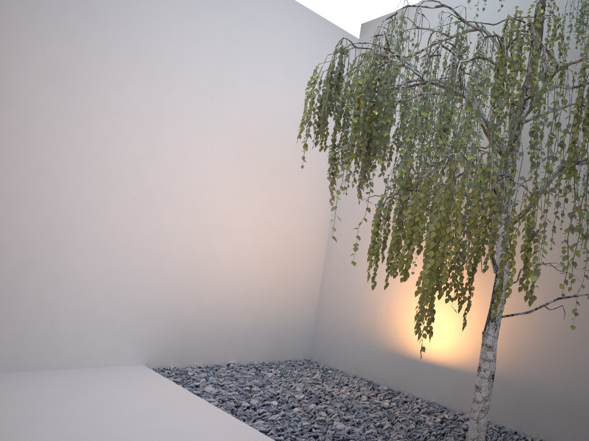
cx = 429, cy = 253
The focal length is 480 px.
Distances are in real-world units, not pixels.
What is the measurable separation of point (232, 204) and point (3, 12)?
1.78m

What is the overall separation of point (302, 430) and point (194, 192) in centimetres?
214

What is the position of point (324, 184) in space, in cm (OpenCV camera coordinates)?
(-105, -67, 469)

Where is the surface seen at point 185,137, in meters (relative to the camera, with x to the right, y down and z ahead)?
(-1.89, -0.88, 3.69)

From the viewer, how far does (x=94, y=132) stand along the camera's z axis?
128 inches

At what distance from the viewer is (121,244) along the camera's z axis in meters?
3.42

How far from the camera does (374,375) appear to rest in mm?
4103

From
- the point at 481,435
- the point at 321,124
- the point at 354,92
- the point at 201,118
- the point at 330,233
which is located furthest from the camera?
the point at 330,233

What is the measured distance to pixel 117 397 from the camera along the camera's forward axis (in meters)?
2.80

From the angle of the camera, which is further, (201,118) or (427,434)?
(201,118)

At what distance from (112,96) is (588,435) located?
3.85m

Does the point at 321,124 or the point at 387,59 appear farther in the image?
the point at 387,59

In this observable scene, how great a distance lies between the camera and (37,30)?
299cm

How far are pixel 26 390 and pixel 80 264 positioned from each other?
0.88m

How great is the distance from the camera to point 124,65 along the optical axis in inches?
132

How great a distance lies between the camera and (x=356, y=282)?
4.41 meters

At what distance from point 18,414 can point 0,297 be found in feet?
3.29

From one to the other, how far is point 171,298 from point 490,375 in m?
2.54

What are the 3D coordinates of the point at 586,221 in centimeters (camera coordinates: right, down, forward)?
(93, -19, 290)

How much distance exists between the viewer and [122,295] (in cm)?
344

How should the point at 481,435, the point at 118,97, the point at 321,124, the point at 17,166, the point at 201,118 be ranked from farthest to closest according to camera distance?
the point at 201,118 → the point at 118,97 → the point at 17,166 → the point at 481,435 → the point at 321,124

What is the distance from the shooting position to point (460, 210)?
174 cm

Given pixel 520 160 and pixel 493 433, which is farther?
pixel 520 160
